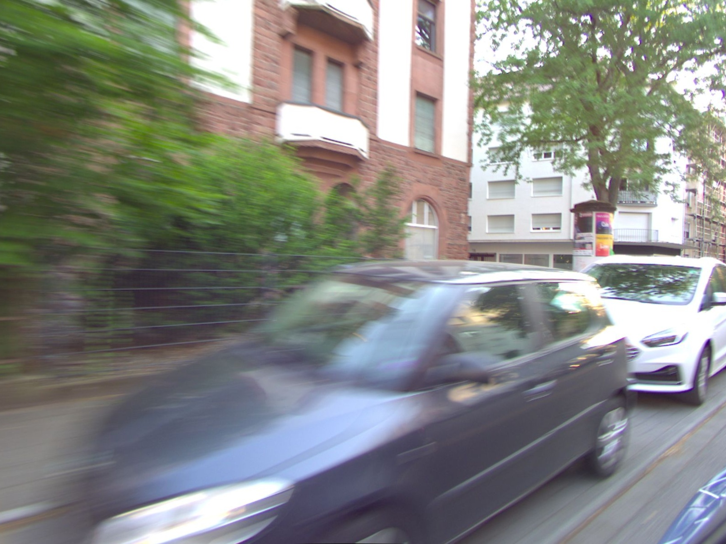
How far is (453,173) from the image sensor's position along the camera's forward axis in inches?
700

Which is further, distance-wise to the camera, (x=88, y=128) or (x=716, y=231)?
(x=716, y=231)

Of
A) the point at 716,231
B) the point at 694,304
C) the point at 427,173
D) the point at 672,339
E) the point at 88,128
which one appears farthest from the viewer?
the point at 716,231

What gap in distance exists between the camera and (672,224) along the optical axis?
115 ft

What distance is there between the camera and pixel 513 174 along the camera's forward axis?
1445 inches

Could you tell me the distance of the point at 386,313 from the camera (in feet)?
12.0

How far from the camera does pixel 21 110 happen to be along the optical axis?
338 cm

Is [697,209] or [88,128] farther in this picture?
[697,209]

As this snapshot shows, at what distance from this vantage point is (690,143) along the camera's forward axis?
14326 millimetres

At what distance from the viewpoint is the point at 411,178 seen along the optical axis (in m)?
16.2

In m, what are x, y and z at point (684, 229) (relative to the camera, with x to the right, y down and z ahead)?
(26.56, -3.38, 37.85)

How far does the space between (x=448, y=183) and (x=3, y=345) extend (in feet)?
50.8

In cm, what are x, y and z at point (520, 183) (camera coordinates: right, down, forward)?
(1261, -686, 3643)

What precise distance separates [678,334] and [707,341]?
31 centimetres

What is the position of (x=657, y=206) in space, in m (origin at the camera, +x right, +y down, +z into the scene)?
(21.69, -4.68, 33.71)

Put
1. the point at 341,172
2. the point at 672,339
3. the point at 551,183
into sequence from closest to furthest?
the point at 672,339, the point at 341,172, the point at 551,183

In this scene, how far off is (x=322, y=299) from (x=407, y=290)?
26.8 inches

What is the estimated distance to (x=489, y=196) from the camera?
3762cm

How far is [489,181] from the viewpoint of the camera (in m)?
37.8

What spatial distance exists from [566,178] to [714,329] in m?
32.9

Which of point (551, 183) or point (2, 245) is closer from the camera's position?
point (2, 245)

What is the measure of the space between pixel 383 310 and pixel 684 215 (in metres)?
43.4

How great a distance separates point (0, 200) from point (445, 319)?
4.39 meters
